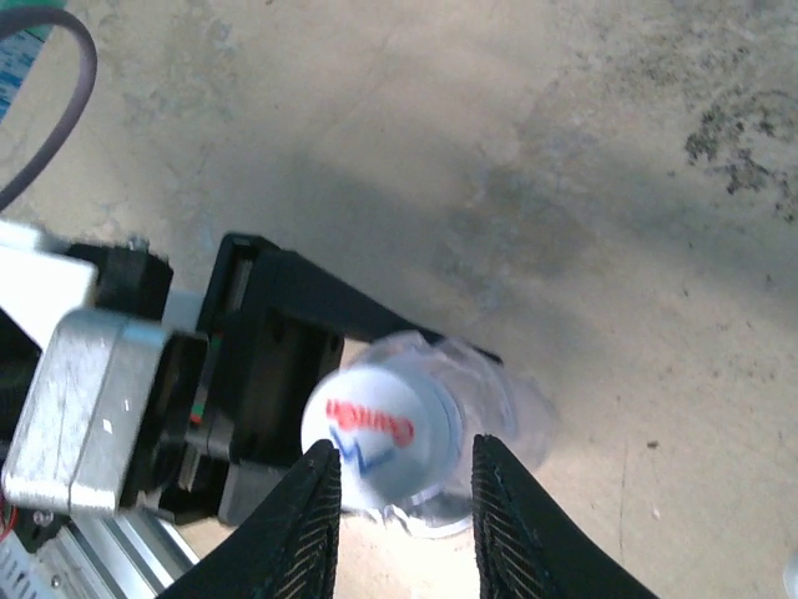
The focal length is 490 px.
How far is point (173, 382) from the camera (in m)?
0.11
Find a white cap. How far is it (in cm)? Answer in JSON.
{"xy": [383, 417], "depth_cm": 10.4}
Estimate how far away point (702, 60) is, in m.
0.27
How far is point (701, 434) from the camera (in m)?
0.24
